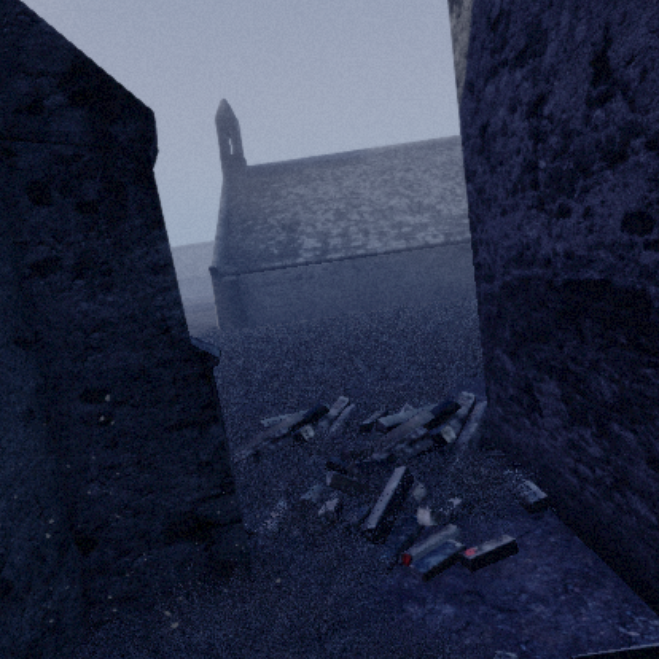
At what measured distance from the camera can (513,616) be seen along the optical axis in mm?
3961

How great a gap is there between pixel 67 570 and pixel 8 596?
0.66 m

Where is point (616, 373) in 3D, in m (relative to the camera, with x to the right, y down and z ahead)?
(2.07, 0.31, 3.81)

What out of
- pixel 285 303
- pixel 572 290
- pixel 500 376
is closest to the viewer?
pixel 572 290

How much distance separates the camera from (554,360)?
4.73 m

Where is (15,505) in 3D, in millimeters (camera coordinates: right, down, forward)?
(-1975, 1099, 3098)

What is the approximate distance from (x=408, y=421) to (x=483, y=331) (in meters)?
1.51

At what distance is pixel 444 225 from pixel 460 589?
77.3 feet

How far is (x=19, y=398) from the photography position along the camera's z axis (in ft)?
10.7

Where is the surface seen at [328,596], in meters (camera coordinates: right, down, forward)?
(-0.02, 2.01, 3.88)

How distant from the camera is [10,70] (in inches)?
129

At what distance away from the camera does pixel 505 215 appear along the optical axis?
17.6ft

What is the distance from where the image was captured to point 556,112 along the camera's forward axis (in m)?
4.03

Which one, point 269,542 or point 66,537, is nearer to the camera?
point 66,537

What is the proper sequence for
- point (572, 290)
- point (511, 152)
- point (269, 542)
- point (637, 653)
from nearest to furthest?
point (637, 653)
point (572, 290)
point (269, 542)
point (511, 152)

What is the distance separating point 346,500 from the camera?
532cm

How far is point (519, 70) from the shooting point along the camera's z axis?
4.56m

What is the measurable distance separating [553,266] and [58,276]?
156 inches

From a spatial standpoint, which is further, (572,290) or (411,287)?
(411,287)

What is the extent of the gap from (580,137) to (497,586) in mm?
3572

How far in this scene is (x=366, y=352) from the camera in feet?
44.0

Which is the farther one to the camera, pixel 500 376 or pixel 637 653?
pixel 500 376

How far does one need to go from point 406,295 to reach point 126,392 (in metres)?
22.8
